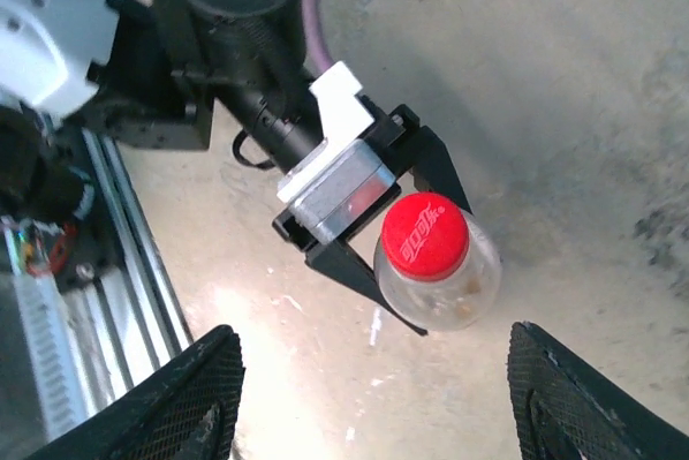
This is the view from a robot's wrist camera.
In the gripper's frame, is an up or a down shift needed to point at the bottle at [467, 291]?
Move the gripper down.
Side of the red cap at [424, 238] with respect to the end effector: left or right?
Right, no doubt.
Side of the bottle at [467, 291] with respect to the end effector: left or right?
Right, no doubt.
